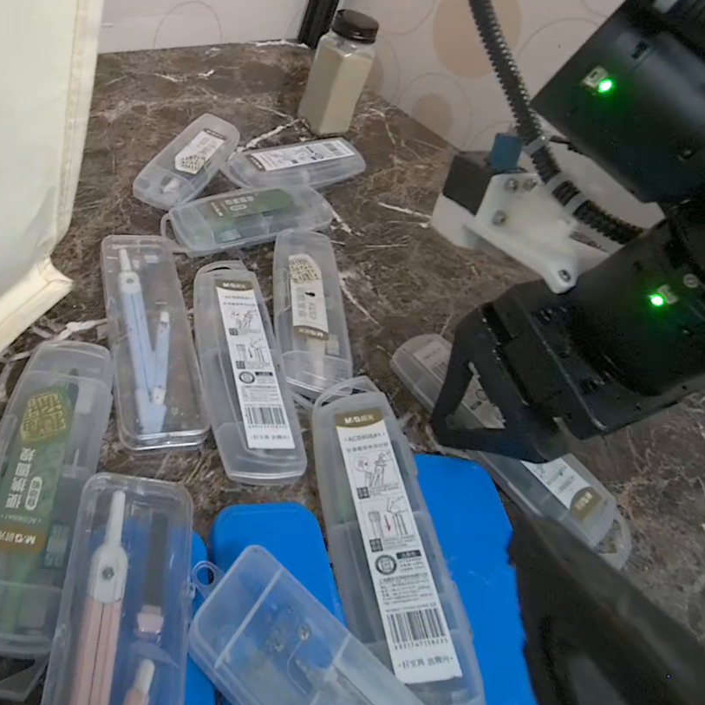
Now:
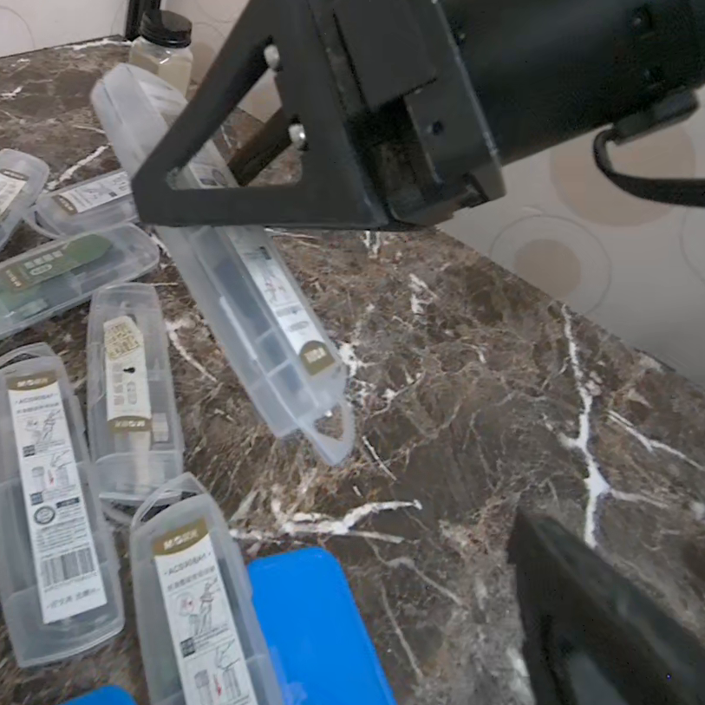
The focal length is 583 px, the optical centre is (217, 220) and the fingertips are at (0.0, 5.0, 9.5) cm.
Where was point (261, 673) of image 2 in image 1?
[424, 524]
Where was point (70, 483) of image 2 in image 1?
[265, 361]
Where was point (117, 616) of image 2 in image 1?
[302, 461]
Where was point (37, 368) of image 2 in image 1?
[237, 277]
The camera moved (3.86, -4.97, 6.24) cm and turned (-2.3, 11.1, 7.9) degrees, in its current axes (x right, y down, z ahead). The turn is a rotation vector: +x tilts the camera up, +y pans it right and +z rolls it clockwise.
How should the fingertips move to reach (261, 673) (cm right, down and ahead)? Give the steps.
In image 1: (424, 524)
Lens distortion: small
Corrected for the turn = (424, 524) rotated by (2.3, -11.1, -7.9) degrees = (336, 458)
Shift in y = 458 - 673 = -215 px
Pixels from centre = 458 - 220 = 238 px
Depth = (focal length * move down - pixels from centre * move ahead) / shift = (583 * (-4.97) - 238 * 6.24) / (-215) = (-2897.51 - 1485.12) / (-215) = -4382.63 / (-215) = 20.4 cm
Right of the camera ≈ 1.5 cm
Down from the camera ≈ 14.9 cm
From the fingertips = (right, down, depth) - fingertips = (1.5, 14.9, 20.4) - (0.0, 5.0, 9.5) = (1.5, 9.9, 10.9) cm
Would the fingertips close on that exact spot? no
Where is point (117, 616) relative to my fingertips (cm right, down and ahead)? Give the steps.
In image 1: (302, 461)
Lens distortion: small
Corrected for the turn = (302, 461) rotated by (2.3, -11.1, -7.9) degrees = (218, 425)
Shift in y = 425 - 616 = -191 px
Pixels from centre = 425 - 220 = 205 px
Depth = (focal length * move down - pixels from centre * move ahead) / shift = (583 * (-4.97) - 205 * 6.24) / (-191) = (-2897.51 - 1279.2) / (-191) = -4176.71 / (-191) = 21.9 cm
Right of the camera ≈ -3.8 cm
Down from the camera ≈ 14.0 cm
From the fingertips = (right, down, depth) - fingertips = (-3.8, 14.0, 21.9) - (0.0, 5.0, 9.5) = (-3.8, 9.0, 12.4) cm
Would the fingertips close on that exact spot? no
